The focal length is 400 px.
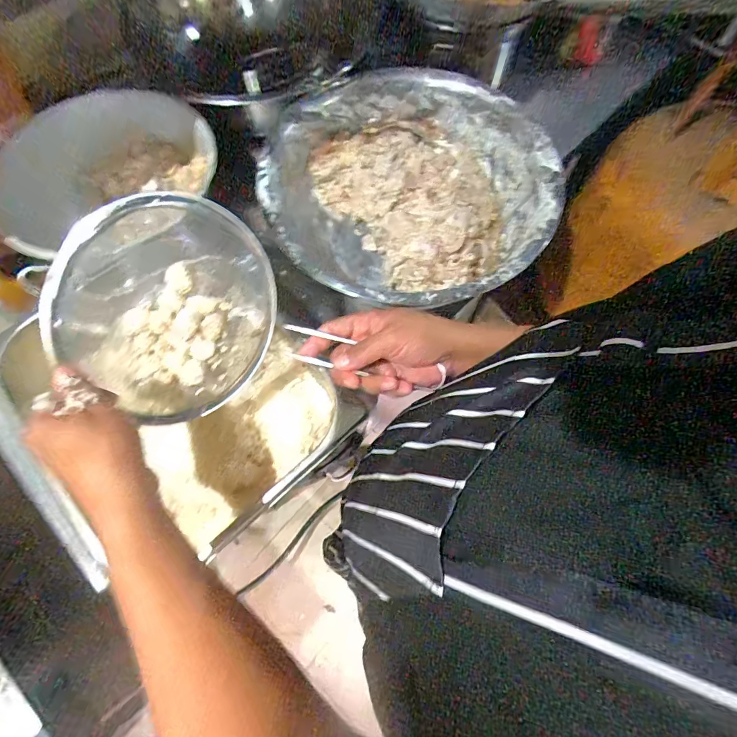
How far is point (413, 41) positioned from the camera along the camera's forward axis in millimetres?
585

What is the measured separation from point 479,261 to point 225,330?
0.32 metres

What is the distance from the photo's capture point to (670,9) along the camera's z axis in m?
0.44

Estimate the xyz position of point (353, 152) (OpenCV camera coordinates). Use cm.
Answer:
(-2.0, -28.8, 53.5)

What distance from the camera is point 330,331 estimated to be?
36.0 centimetres

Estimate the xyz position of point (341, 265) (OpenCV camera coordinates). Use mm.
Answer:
(-38, -145, 562)

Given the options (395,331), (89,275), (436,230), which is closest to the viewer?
(395,331)

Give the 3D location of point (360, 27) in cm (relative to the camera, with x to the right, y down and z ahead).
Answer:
(-1.3, -53.1, 62.5)

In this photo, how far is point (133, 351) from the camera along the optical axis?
400mm

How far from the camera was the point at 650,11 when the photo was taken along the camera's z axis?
43.9 cm

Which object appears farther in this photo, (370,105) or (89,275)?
(370,105)

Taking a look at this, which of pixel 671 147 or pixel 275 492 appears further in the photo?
pixel 671 147

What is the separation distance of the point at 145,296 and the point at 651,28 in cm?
64.9

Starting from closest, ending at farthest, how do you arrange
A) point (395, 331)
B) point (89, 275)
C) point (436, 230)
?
1. point (395, 331)
2. point (89, 275)
3. point (436, 230)

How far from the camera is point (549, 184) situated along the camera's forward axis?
46.3 centimetres

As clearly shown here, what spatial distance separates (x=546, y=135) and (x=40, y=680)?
0.84 metres

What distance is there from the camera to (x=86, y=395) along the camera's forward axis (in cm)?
28.6

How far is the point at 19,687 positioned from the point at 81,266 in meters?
0.44

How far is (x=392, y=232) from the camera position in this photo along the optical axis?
54.1cm

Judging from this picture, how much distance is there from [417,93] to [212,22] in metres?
0.31

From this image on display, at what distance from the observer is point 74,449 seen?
25.7cm

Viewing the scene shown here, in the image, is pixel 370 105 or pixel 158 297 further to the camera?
pixel 370 105

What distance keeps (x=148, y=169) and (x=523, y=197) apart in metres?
0.49
